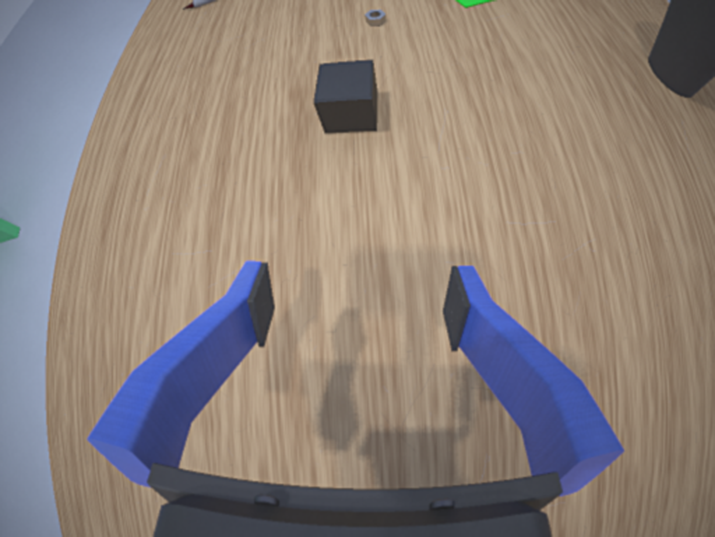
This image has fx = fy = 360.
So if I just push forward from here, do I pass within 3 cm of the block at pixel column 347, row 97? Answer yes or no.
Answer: no
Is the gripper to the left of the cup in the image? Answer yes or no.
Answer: yes
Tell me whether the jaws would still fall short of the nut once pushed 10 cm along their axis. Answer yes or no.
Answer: yes
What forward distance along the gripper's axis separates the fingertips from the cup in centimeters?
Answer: about 14.5 cm
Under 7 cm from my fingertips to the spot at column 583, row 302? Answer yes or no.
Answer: no
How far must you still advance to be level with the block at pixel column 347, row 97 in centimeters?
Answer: about 12.1 cm
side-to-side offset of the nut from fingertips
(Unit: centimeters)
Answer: right by 1.1 cm
